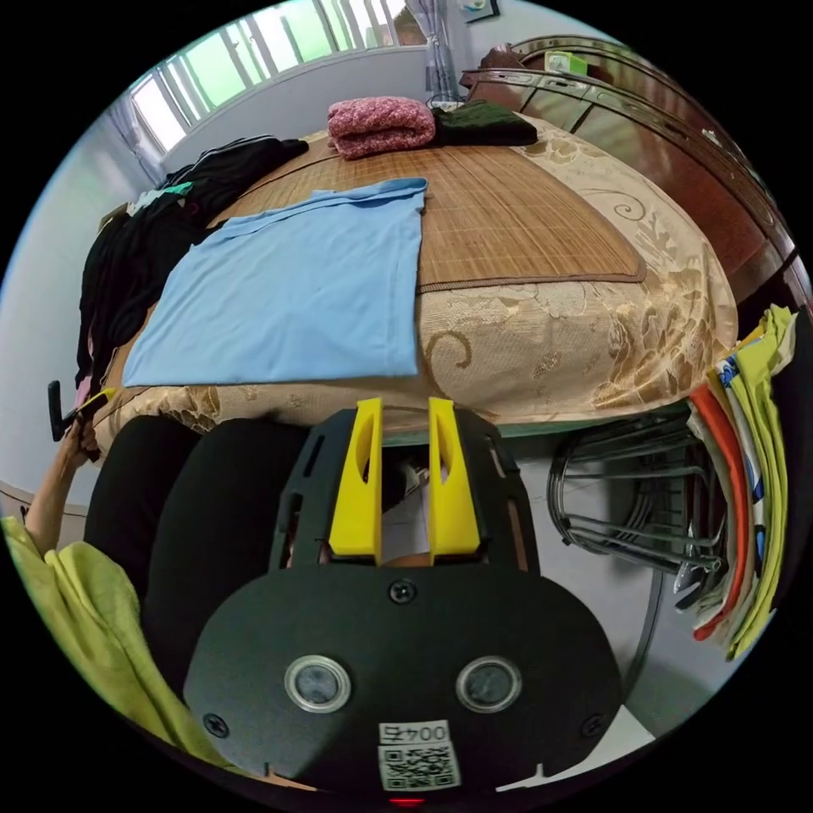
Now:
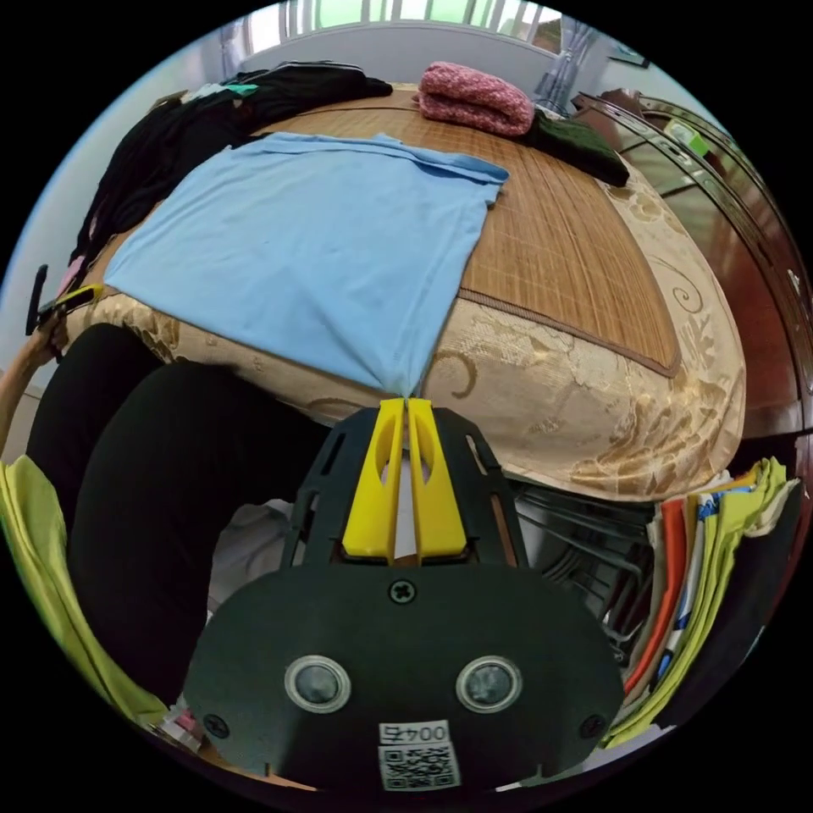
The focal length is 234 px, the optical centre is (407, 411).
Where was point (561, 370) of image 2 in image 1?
[536, 312]
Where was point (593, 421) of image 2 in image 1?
[585, 344]
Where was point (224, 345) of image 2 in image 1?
[262, 394]
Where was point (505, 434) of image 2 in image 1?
[517, 385]
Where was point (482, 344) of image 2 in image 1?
[463, 317]
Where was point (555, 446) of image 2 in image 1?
[565, 381]
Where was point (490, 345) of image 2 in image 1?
[470, 316]
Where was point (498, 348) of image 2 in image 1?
[477, 315]
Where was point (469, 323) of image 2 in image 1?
[447, 306]
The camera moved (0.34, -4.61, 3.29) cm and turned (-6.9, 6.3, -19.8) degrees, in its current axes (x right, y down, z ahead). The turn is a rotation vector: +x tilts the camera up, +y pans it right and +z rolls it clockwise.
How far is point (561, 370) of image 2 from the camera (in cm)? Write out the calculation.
Match in image 1: (536, 312)
Lens distortion: too large to triangulate
Depth ≈ 19.4 cm
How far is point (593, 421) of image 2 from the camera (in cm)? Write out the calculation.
Match in image 1: (585, 344)
Lens distortion: too large to triangulate
Depth ≈ 21.0 cm
